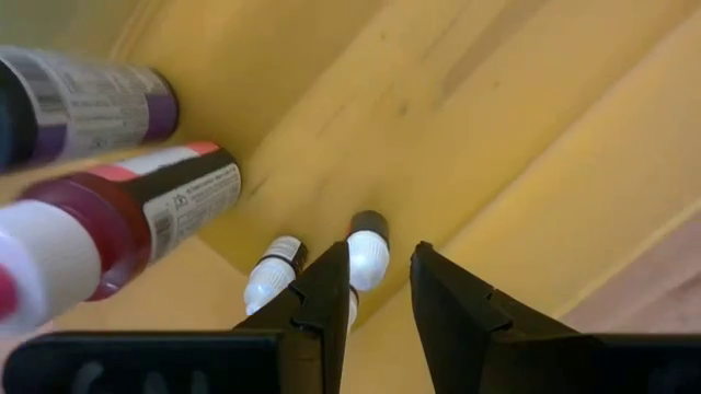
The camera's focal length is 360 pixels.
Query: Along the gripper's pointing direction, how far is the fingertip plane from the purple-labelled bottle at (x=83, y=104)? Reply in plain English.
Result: Around 0.5 inches forward.
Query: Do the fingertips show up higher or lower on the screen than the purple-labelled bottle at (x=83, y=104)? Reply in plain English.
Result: The fingertips are lower in the image.
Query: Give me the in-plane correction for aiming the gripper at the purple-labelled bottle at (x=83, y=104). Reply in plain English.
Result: The move is 3.6 inches to the left and 1.8 inches up.
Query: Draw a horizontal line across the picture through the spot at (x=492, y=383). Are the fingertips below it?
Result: No.
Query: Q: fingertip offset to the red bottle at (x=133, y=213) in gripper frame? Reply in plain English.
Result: Looks like 2.8 inches to the left, 0.8 inches up and 0.3 inches back.
